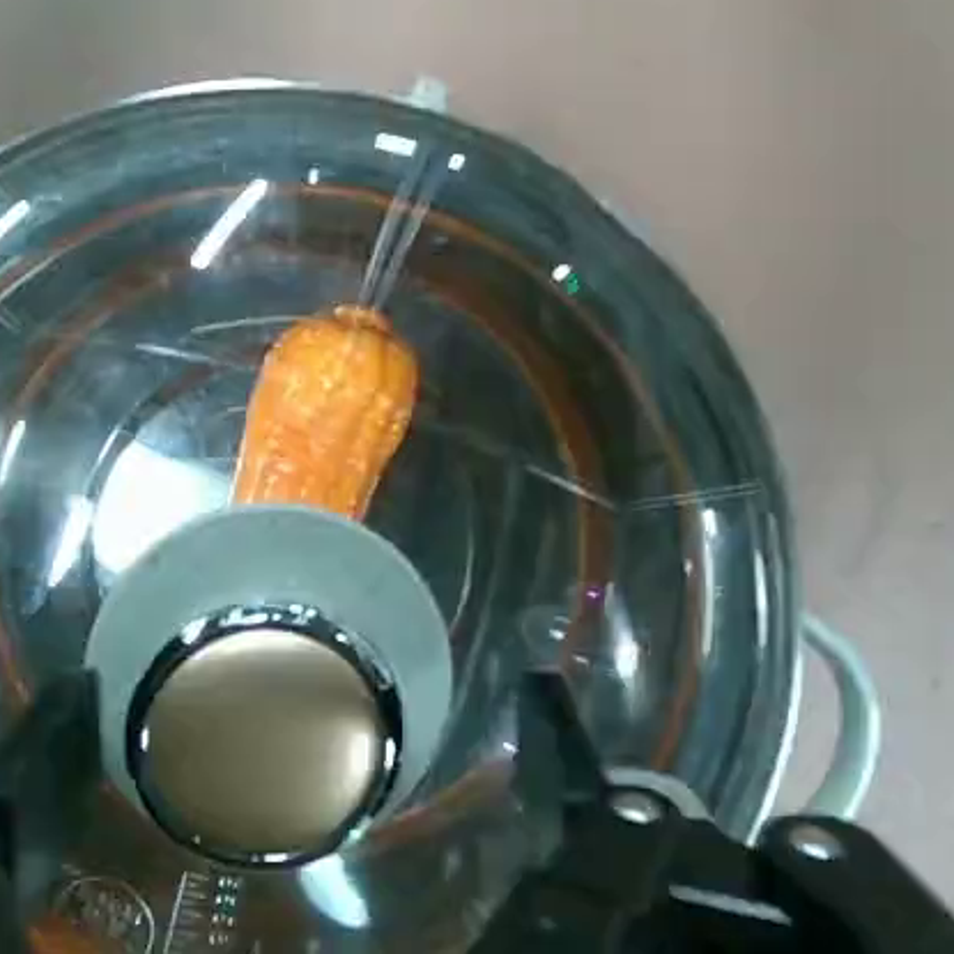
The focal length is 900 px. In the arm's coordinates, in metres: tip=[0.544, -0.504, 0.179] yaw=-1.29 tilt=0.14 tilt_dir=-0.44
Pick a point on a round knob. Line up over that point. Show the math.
Round knob: pixel (260, 736)
Where the gripper would land: (313, 704)
Gap right in the picture ~ -0.009 m
Gap up in the picture ~ 0.001 m
Picture right, in the arm's axes = (cos(yaw), sin(yaw)) = (cos(-1.29), sin(-1.29)) = (0.277, -0.961)
Picture up, in the arm's axes = (-sin(yaw), cos(yaw)) = (0.961, 0.277)
Move = gap right * picture right + gap up * picture up = -0.009 * (0.277, -0.961) + 0.001 * (0.961, 0.277) = (-0.002, 0.009) m
Goal = tip + move = (0.544, -0.504) + (-0.002, 0.009) = (0.542, -0.495) m
Length of the move = sqrt((-0.002)**2 + 0.009**2) = 0.009 m
Lined up to begin with (within 0.02 m)? 0.009 < 0.02, so yes
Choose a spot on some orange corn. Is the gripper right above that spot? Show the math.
Orange corn: pixel (322, 414)
Where the gripper would land: (313, 704)
Gap right in the picture ~ 0.005 m
Gap up in the picture ~ 0.049 m
Picture right, in the arm's axes = (cos(yaw), sin(yaw)) = (cos(-1.29), sin(-1.29)) = (0.277, -0.961)
Picture up, in the arm's axes = (-sin(yaw), cos(yaw)) = (0.961, 0.277)
Move = gap right * picture right + gap up * picture up = 0.005 * (0.277, -0.961) + 0.049 * (0.961, 0.277) = (0.048, 0.009) m
Goal = tip + move = (0.544, -0.504) + (0.048, 0.009) = (0.592, -0.495) m
Length of the move = sqrt(0.048**2 + 0.009**2) = 0.049 m
Lined up (within 0.02 m)? 0.049 >= 0.02, so no
